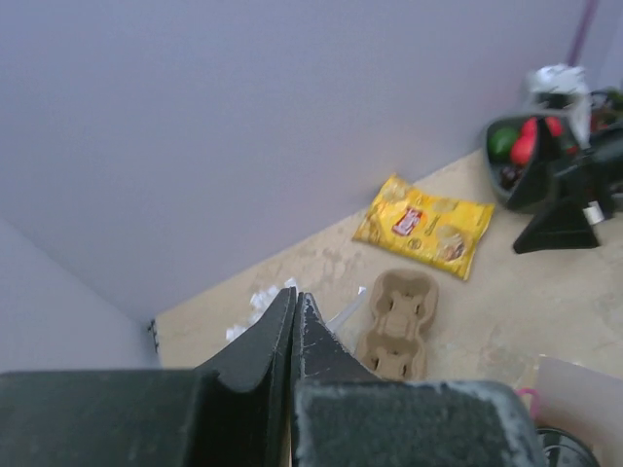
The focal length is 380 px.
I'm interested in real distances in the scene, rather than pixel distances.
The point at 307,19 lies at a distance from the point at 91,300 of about 23.7in.
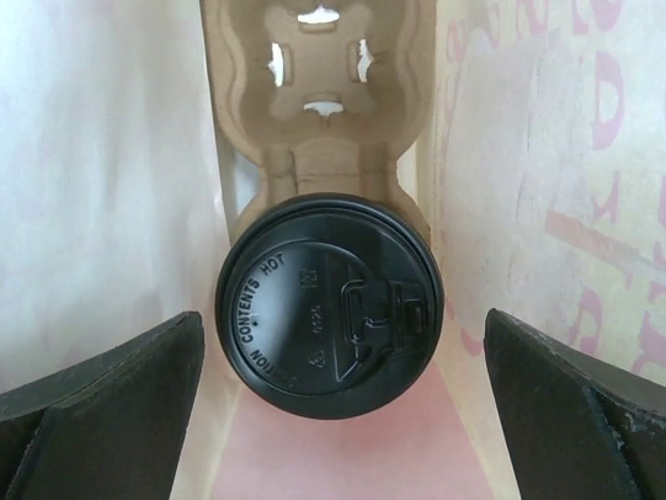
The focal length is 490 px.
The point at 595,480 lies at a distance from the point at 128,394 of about 3.6in.
